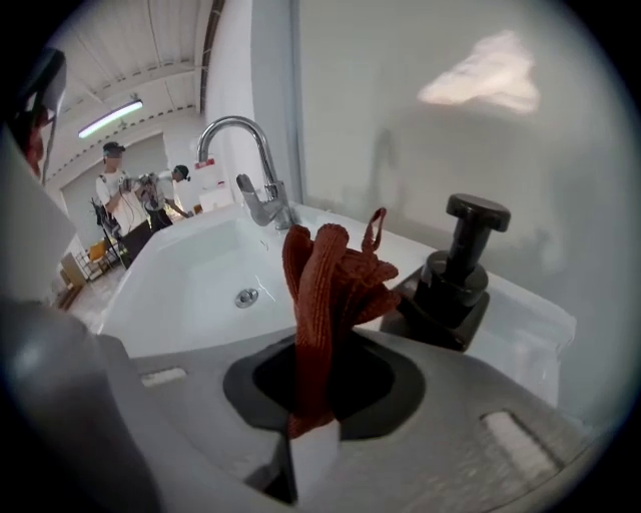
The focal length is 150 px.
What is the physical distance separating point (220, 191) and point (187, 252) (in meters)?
1.05

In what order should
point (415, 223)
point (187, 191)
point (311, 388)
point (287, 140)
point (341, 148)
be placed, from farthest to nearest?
1. point (187, 191)
2. point (287, 140)
3. point (341, 148)
4. point (415, 223)
5. point (311, 388)

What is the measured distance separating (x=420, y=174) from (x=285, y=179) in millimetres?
509

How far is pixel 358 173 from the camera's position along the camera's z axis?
38.4 centimetres

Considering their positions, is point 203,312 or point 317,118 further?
point 317,118

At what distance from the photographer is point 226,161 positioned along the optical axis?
1043 mm

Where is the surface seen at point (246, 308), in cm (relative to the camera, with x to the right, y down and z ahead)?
(-19.0, 13.9, 34.1)

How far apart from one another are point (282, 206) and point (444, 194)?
343 mm

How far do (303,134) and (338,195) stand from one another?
27.9 centimetres

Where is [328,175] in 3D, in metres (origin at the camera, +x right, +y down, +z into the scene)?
(0.016, -0.257, 0.477)

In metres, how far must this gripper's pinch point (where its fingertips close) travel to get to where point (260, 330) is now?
0.25

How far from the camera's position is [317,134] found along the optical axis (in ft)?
1.41

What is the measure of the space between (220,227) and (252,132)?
398 mm

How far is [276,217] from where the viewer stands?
0.35 m

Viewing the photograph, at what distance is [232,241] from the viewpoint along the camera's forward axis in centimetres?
54.6

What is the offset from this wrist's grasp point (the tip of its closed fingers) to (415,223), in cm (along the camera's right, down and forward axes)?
(21.9, -11.9, 20.9)

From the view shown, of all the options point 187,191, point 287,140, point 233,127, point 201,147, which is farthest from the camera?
point 187,191

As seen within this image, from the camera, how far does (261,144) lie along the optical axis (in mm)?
259

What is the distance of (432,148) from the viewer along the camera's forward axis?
220 mm

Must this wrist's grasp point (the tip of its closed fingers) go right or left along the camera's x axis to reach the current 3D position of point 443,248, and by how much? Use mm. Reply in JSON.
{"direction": "right", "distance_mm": 269}

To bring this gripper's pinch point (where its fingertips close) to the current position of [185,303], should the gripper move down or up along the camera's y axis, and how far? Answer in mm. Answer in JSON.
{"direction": "down", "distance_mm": 100}

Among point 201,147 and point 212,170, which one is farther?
point 212,170

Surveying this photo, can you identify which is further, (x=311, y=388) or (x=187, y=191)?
(x=187, y=191)

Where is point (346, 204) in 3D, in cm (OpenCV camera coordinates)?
(7.2, -15.1, 46.5)

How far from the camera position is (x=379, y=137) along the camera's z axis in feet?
0.96

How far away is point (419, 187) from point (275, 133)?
54.0cm

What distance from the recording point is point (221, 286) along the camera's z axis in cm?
40.6
